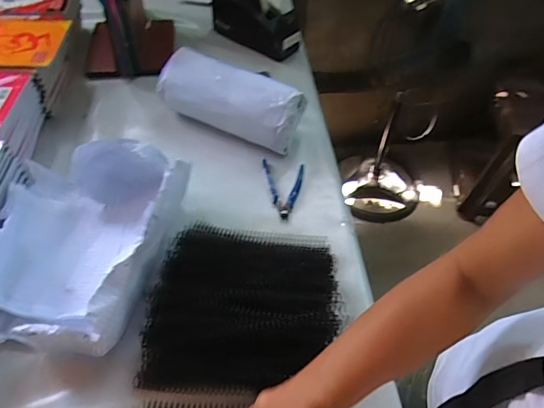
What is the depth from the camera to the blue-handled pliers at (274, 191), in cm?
65.8
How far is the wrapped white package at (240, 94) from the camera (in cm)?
71.5
